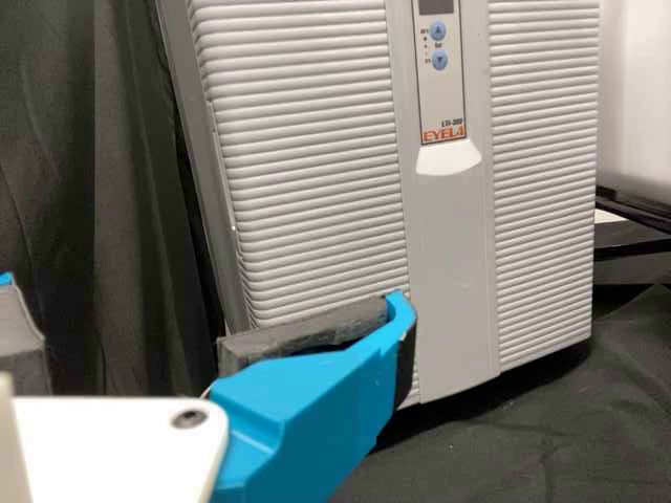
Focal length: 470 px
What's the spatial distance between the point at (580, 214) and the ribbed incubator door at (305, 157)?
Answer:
Roughly 255 millimetres
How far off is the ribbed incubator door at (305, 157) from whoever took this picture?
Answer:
Roughly 315 millimetres
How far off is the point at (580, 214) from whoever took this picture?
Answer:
Roughly 413 millimetres
